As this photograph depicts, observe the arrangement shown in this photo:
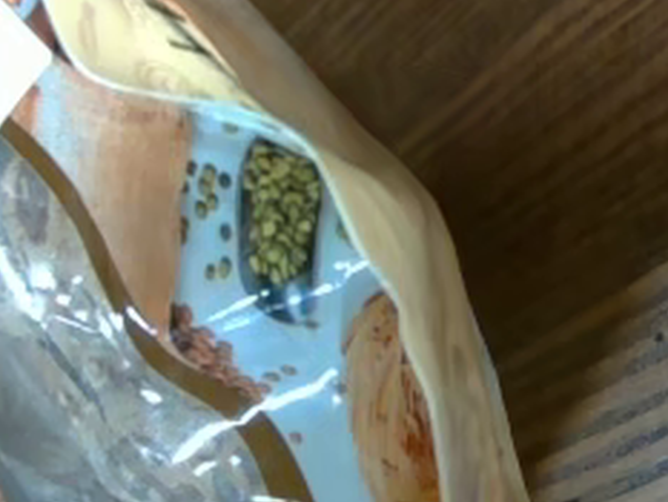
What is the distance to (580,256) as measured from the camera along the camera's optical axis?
0.123 metres

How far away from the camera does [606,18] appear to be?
0.363 ft

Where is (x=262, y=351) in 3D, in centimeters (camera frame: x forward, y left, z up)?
(9.1, 0.6, -0.9)

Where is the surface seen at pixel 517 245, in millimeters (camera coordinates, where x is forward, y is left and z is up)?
(130, -26, 1)

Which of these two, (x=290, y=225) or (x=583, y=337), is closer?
(x=290, y=225)

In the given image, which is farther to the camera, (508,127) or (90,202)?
(508,127)

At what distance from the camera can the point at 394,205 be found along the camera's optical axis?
80 millimetres

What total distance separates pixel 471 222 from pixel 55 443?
6.1 centimetres

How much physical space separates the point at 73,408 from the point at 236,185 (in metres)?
0.040

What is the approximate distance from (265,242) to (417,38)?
0.057m

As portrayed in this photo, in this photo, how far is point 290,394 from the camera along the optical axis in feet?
0.295

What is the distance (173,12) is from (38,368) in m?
0.048

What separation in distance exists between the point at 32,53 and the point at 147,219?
19 millimetres

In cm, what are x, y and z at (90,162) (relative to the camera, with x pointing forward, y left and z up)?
(9.5, 2.3, 0.9)

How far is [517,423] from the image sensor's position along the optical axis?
0.139m

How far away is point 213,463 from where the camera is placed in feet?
0.327

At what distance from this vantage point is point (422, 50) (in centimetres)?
13.2

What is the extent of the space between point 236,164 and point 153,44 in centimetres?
1.3

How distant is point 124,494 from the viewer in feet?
0.370

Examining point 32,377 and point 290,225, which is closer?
point 290,225

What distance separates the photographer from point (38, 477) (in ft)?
0.402
